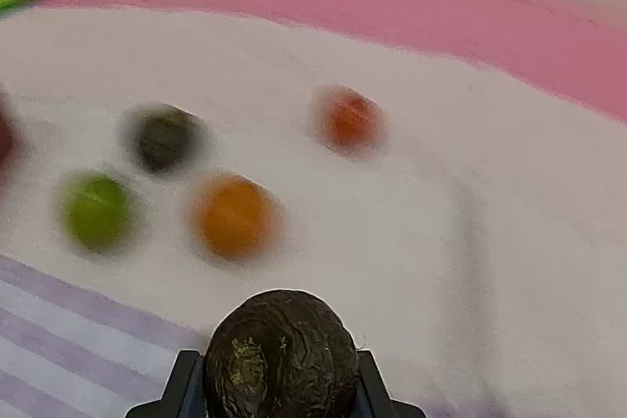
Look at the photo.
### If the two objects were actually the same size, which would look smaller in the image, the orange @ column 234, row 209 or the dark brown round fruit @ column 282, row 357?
the orange

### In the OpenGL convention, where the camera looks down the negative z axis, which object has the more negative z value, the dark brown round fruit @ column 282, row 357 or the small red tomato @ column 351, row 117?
the small red tomato

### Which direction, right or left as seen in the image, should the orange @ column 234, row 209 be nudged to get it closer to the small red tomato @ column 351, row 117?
right

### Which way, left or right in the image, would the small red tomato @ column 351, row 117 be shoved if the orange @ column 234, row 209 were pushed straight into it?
right

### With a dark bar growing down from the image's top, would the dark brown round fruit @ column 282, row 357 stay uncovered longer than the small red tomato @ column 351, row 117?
yes

